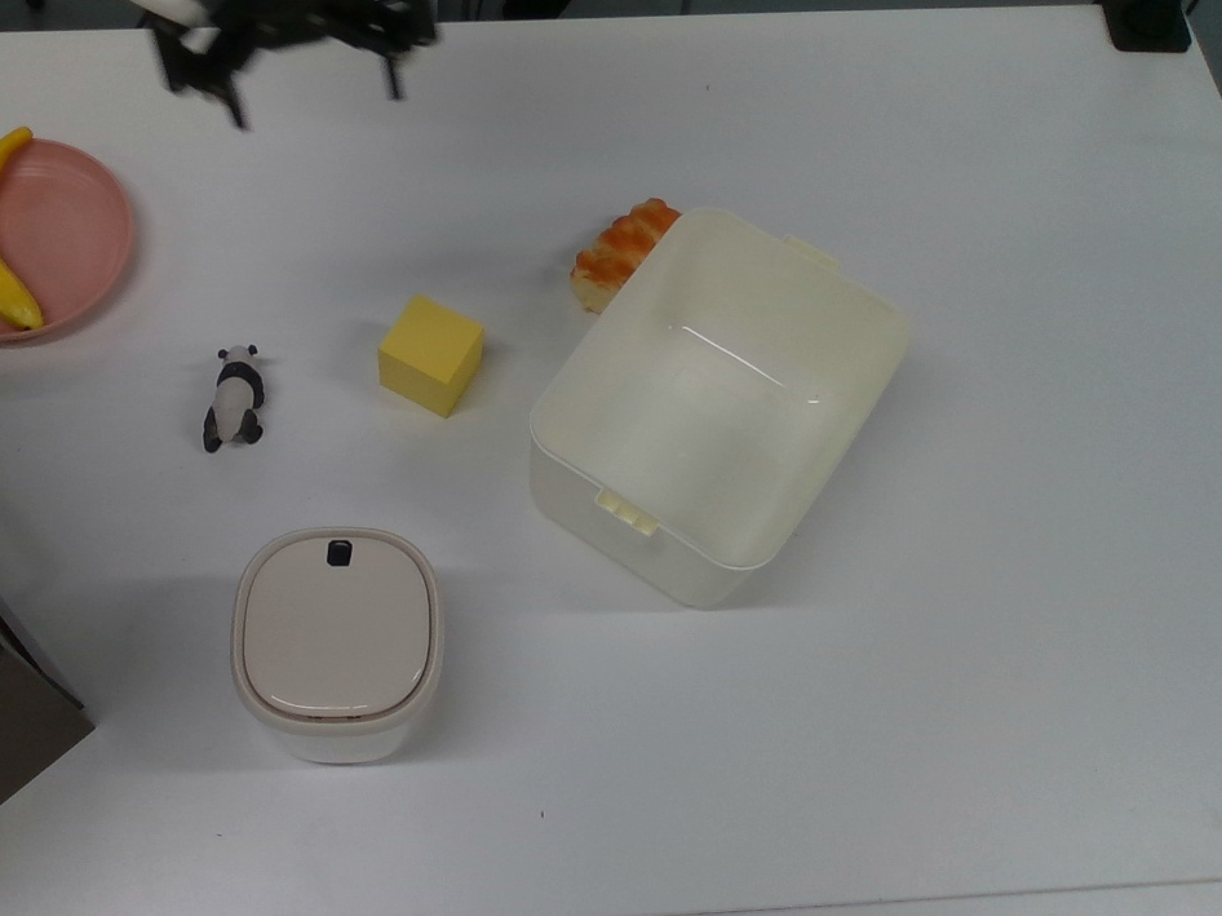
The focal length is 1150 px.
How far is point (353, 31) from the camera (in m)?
0.60
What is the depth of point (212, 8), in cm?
58.1
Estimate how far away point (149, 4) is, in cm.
48.1
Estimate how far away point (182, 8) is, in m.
0.48
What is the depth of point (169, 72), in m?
0.62
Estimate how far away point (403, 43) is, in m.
0.63
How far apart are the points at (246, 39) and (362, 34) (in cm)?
6.1
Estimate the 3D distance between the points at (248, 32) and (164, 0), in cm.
12.0
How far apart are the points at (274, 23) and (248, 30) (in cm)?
1.5
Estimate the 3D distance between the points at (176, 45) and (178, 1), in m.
0.13
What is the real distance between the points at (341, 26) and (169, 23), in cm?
8.7
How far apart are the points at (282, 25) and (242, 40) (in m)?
0.02
